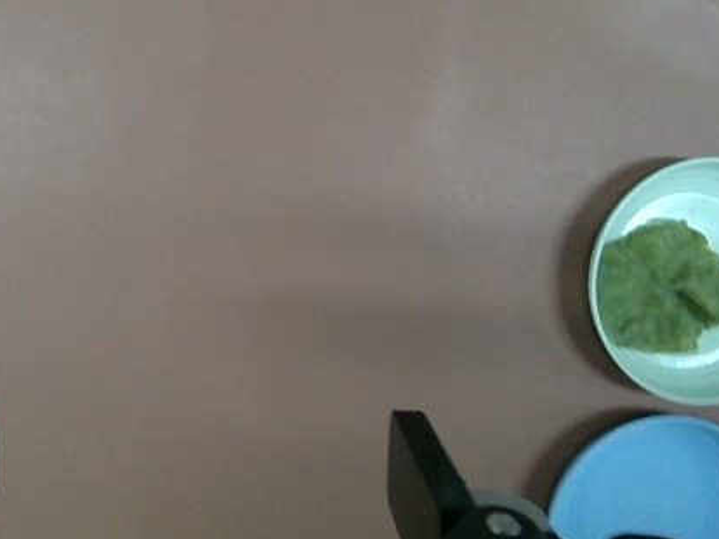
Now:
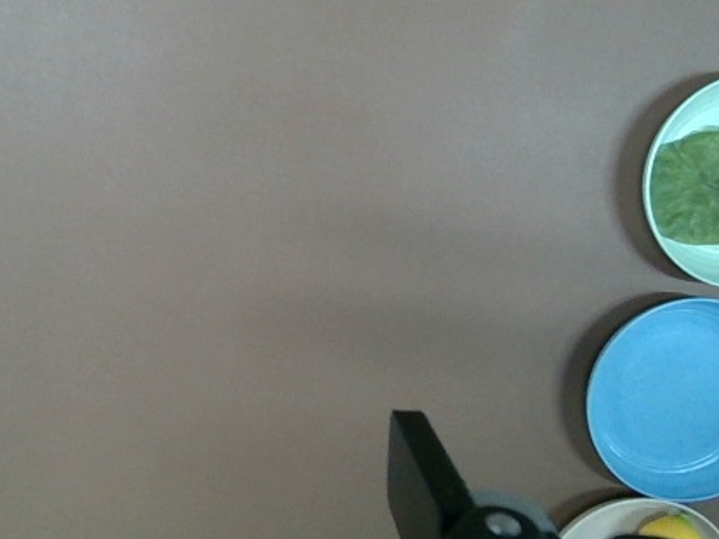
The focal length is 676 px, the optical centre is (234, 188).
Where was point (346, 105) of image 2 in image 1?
[246, 218]
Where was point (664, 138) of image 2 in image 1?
[609, 233]
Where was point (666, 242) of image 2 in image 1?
[618, 352]
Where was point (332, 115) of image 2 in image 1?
[231, 231]
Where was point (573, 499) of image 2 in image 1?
out of view
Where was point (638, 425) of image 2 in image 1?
out of view
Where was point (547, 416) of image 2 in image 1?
out of view
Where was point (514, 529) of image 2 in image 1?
on the gripper
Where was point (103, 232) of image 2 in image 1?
out of view
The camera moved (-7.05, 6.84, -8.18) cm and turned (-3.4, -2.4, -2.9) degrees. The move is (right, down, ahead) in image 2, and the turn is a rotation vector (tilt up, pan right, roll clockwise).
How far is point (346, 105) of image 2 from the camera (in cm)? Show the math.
Same point in image 1: (246, 218)
Lens distortion: small
With the camera's turn undone = (246, 218) rotated by (3.4, 2.4, 2.9) degrees = (274, 179)
Parallax in y = 179 - 105 = 74 px
Pixels from centre = 179 - 188 = -9 px
Depth = (focal length * move down - pixels from centre * move ahead) / parallax = (676 * 6.84 - (-9) * (-8.18)) / 74 = (4623.84 - 73.62) / 74 = 4550.22 / 74 = 61.5 cm
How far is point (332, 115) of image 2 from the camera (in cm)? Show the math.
Same point in image 1: (231, 231)
Lens distortion: small
With the camera's turn undone = (231, 231) rotated by (3.4, 2.4, 2.9) degrees = (258, 191)
Parallax in y = 191 - 115 = 76 px
Pixels from centre = 191 - 188 = 3 px
Depth = (focal length * move down - pixels from centre * move ahead) / parallax = (676 * 6.84 - 3 * (-8.18)) / 76 = (4623.84 - (-24.54)) / 76 = 4648.38 / 76 = 61.2 cm
